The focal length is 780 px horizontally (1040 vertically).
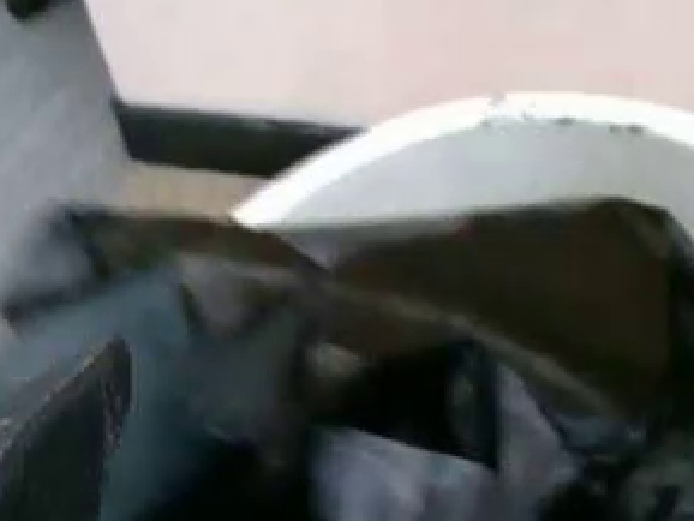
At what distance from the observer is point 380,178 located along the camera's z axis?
1.022 feet

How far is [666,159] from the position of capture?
10.98 inches

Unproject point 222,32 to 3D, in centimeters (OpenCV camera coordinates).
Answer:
(-11.4, -15.6, 73.9)

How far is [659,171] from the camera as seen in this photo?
28.3 centimetres

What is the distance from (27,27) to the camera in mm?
1150

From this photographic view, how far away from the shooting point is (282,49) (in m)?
0.715

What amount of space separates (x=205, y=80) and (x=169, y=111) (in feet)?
0.208

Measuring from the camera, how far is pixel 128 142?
86.8 cm

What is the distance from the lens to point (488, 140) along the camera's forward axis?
306mm

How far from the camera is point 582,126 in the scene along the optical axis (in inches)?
11.47

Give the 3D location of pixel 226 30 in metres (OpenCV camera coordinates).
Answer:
(-0.109, -0.156, 0.735)

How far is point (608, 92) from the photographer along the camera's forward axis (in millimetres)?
584

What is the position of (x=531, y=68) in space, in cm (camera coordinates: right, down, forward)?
(14.2, -11.0, 60.6)
